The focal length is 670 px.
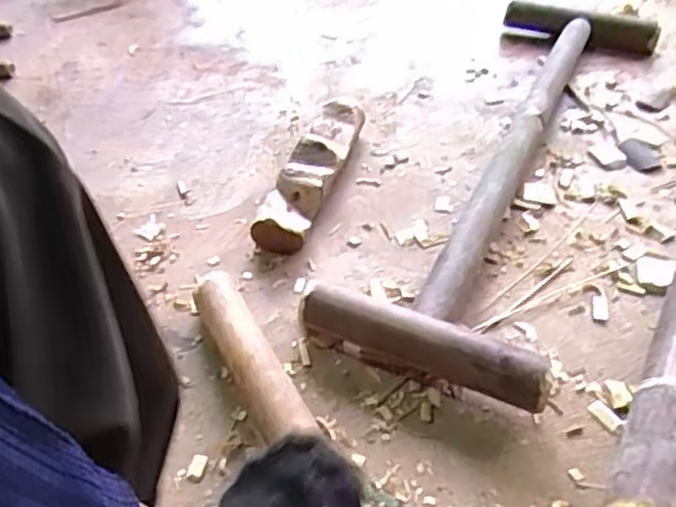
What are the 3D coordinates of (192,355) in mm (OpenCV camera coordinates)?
(-166, 115, 747)

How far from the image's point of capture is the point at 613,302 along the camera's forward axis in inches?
32.16

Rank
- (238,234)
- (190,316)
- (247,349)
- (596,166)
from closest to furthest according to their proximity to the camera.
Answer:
(247,349)
(190,316)
(238,234)
(596,166)

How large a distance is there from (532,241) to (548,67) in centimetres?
36.4

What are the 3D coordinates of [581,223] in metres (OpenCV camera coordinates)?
(0.305, -0.040, 0.914)

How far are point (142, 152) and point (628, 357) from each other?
2.286ft

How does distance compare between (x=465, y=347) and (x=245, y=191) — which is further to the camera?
(x=245, y=191)

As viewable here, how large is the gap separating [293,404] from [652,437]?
30.5 cm

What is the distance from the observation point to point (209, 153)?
1.013m

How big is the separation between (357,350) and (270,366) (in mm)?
125

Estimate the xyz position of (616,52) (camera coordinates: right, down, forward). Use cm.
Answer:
(46.6, -34.5, 121.8)

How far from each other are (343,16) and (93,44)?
0.490 meters

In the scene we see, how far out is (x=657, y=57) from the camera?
1222 mm

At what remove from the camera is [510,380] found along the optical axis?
0.679 metres

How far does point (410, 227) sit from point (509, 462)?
32.9cm

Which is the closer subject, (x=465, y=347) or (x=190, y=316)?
(x=465, y=347)

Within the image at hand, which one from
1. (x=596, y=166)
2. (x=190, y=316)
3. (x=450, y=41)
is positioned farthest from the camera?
(x=450, y=41)

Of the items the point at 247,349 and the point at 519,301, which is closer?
the point at 247,349

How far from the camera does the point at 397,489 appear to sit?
650 mm

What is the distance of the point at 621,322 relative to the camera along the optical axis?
800 millimetres

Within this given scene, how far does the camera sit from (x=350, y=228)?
895mm

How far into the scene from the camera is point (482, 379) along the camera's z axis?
2.271ft

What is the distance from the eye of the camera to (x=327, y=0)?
1370 mm
